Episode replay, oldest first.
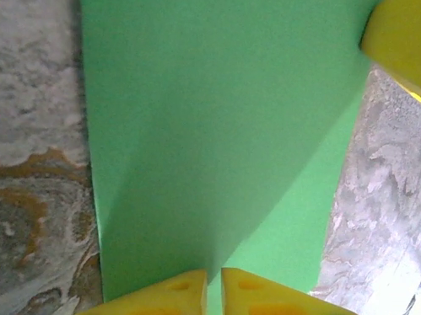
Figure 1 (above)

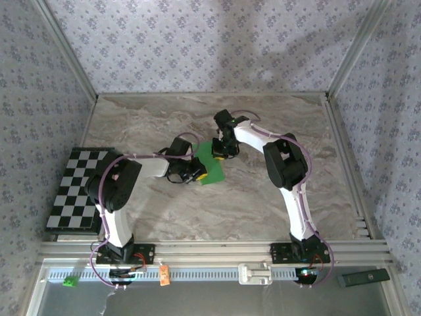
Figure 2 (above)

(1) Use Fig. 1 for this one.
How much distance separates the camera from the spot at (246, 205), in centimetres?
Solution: 9.3
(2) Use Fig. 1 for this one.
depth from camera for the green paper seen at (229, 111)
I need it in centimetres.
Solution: 7.4
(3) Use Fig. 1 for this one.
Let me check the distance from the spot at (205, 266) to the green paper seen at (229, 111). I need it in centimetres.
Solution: 4.4
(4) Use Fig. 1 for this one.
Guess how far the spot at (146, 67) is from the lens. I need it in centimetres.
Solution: 5.6
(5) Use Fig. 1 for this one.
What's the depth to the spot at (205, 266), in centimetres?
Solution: 9.1
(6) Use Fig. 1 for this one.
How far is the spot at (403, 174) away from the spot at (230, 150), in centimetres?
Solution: 16.4
